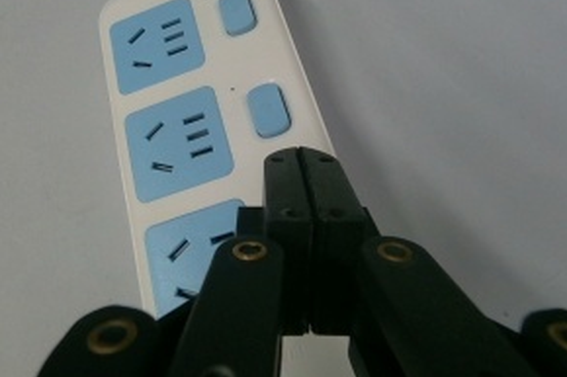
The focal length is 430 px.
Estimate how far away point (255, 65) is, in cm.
14.5
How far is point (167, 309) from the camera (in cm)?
12.3
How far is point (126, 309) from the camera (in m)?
0.062
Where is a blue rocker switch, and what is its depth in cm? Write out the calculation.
Location: (266, 110)
Opposite edges: (250, 116), (286, 105)
Size in the image = √((286 − 250)² + (116 − 105)²) = 38 px
True size ≈ 1.2 cm
Depth = focal length × true size / size in the image = 430 × 1.2 / 38 = 13.6 cm
